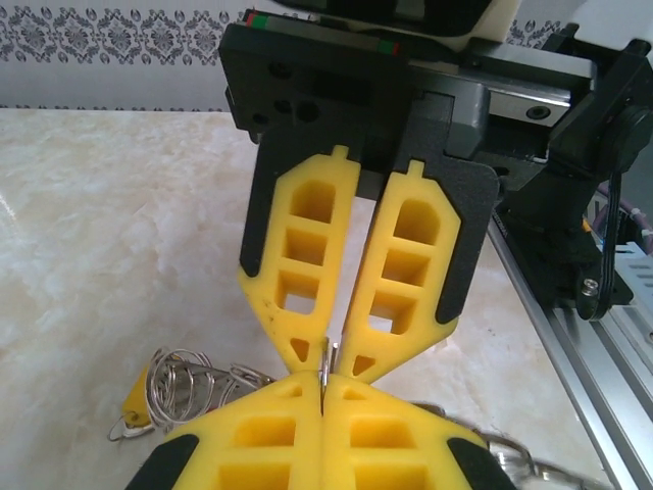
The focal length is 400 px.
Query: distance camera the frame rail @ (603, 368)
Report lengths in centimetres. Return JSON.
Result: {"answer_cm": 25.8}
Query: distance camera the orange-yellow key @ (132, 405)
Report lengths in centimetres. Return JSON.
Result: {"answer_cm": 22.7}
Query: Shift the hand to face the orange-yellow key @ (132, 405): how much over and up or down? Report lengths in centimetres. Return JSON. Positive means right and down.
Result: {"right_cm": -10.9, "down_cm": 10.8}
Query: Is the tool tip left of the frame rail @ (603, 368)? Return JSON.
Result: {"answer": true}
